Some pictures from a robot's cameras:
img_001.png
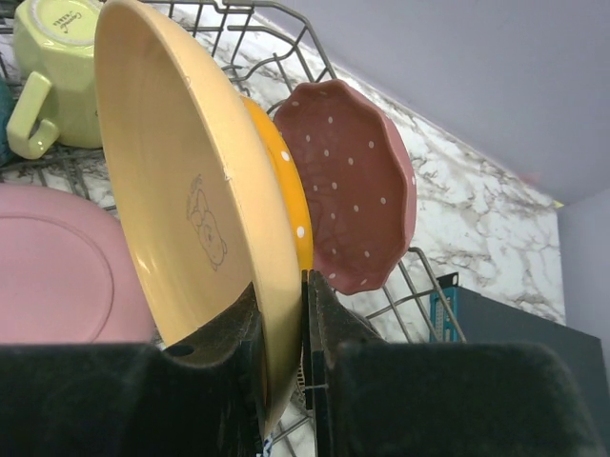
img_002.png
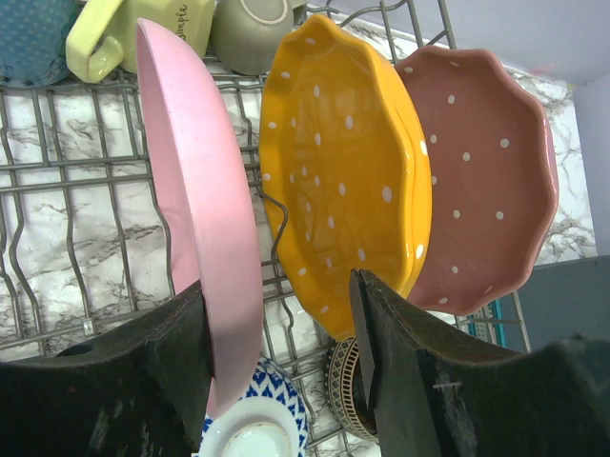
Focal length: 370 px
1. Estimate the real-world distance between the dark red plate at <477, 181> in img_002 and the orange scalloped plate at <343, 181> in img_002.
9.8 centimetres
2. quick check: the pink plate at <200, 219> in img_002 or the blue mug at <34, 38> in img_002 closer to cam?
the pink plate
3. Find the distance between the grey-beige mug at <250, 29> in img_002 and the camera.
29.0 centimetres
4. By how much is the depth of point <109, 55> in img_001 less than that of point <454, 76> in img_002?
7.3 centimetres
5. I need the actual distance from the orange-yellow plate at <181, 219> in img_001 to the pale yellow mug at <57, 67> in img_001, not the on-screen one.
16.1 centimetres
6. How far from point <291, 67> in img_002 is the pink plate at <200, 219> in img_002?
18.1 centimetres
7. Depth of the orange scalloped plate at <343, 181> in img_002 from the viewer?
22.9 centimetres
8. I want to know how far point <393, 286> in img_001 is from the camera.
47.0 centimetres
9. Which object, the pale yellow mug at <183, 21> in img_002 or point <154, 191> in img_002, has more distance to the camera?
point <154, 191> in img_002
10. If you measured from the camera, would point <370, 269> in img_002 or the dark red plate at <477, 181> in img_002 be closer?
point <370, 269> in img_002
